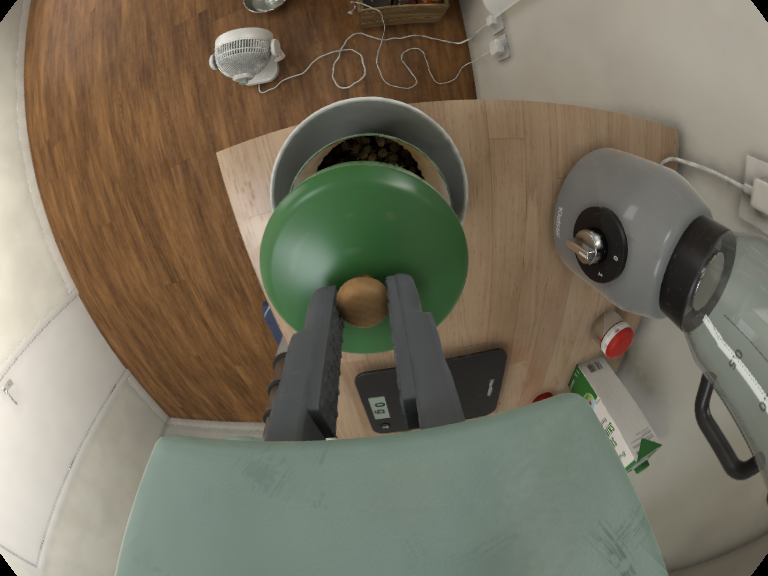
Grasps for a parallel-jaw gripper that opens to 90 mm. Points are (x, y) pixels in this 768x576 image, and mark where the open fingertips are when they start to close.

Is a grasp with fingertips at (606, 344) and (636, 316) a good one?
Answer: No

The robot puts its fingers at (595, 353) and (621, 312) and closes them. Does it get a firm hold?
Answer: Yes

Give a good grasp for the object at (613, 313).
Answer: [[595, 351], [628, 315]]

